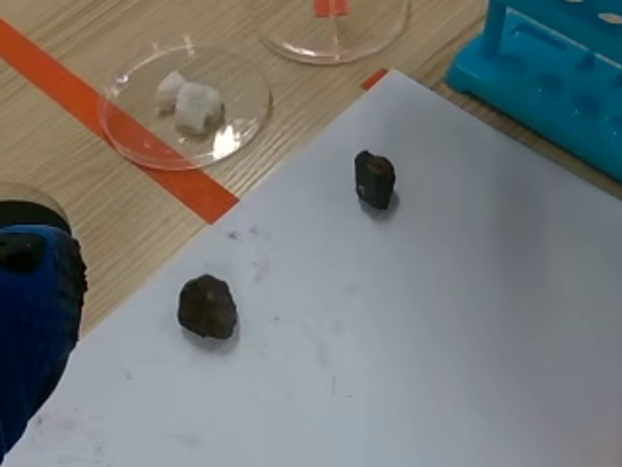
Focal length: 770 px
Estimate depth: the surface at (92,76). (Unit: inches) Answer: That's 17.2 in.
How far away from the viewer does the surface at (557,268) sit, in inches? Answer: Roughly 13.8 in.
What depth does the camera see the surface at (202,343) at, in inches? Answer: Close to 13.3 in.
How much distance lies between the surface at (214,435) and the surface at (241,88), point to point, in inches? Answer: My estimate is 7.8 in.
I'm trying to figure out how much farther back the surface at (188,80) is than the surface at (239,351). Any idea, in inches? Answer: Around 3.7 in deeper.
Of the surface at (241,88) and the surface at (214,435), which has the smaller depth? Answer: Going with the surface at (214,435).
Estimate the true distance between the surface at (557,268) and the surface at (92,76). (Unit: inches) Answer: Roughly 10.8 in in a straight line.
